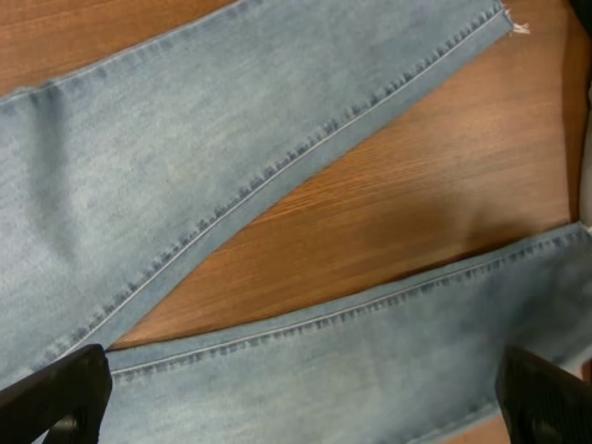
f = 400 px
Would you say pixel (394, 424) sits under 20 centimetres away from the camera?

no

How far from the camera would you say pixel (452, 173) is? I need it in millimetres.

412 millimetres

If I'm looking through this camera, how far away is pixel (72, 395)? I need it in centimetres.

8.1 centimetres

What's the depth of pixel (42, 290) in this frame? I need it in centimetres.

33.8 centimetres

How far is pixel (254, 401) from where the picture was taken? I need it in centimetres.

38.0 centimetres

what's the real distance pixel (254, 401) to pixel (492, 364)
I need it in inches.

10.2 inches

